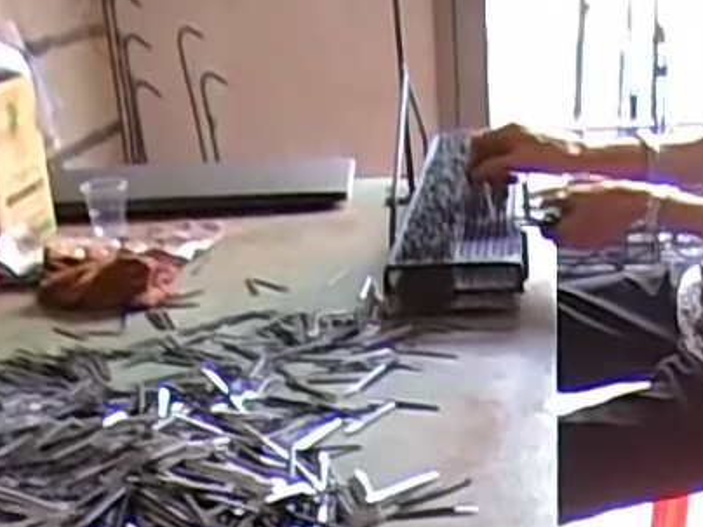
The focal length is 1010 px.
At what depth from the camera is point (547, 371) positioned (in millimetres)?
980

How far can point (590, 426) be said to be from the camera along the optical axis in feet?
3.57

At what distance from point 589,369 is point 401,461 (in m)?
0.62

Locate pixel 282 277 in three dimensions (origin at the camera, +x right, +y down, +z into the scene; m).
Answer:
(-0.093, 0.019, 1.361)

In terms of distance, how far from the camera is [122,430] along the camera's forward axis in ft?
2.75

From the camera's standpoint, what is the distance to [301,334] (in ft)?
3.57

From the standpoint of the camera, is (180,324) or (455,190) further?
(455,190)

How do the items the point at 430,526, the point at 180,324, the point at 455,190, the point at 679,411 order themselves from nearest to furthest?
the point at 430,526, the point at 679,411, the point at 180,324, the point at 455,190

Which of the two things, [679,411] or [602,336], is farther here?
[602,336]

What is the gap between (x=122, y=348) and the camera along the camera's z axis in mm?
1117

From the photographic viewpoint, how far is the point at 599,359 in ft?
4.46

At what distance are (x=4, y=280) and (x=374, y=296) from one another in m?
0.52

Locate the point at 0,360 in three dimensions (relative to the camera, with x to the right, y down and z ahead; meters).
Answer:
(-0.382, 0.106, 1.094)

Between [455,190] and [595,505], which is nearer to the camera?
[595,505]

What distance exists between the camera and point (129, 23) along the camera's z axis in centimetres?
223.5

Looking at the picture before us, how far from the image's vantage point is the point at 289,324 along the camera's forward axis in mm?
1126

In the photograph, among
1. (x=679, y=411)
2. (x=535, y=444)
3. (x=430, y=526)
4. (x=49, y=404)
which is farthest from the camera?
(x=679, y=411)

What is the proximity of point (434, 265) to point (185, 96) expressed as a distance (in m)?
1.30

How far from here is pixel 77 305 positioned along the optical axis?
125.4cm

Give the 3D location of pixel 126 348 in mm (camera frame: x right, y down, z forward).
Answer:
(-251, 95, 1117)

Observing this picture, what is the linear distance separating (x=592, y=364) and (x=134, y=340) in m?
0.62

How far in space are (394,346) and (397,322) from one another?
0.172 feet

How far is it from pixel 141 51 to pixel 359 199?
2.759 ft
